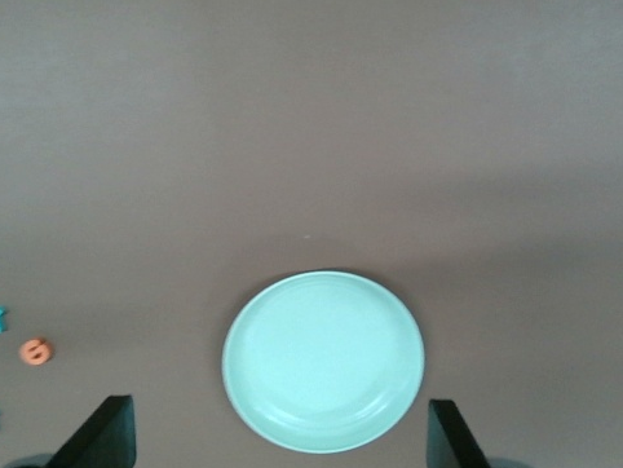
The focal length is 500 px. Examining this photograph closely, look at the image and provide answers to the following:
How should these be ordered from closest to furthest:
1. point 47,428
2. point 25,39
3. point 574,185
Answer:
point 25,39
point 574,185
point 47,428

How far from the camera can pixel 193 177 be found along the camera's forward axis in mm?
474

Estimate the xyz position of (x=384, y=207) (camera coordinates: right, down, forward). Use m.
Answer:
(0.071, -0.026, 0.485)

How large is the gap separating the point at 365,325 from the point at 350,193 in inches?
5.32

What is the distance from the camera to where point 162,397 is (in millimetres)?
526

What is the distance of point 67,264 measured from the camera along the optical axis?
0.491 meters

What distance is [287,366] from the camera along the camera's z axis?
0.517 metres

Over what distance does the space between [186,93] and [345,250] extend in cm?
21.0

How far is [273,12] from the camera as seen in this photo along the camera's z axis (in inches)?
17.43

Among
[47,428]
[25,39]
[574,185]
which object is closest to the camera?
[25,39]

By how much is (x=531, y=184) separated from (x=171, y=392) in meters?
0.422

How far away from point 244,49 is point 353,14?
4.03 inches

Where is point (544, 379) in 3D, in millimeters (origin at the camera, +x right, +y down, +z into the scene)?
(249, 156, 530)

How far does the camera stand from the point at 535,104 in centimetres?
46.6

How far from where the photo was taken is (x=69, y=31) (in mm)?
442

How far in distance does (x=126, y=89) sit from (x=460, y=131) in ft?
1.026

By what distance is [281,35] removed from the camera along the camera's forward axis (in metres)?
0.447

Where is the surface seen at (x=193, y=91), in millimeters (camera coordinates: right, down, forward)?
(-108, -131, 456)

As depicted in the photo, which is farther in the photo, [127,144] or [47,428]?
[47,428]

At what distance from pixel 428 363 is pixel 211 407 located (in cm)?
23.3

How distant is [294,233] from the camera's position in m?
0.489

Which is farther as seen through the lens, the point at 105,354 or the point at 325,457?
the point at 325,457

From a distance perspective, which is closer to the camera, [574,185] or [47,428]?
[574,185]
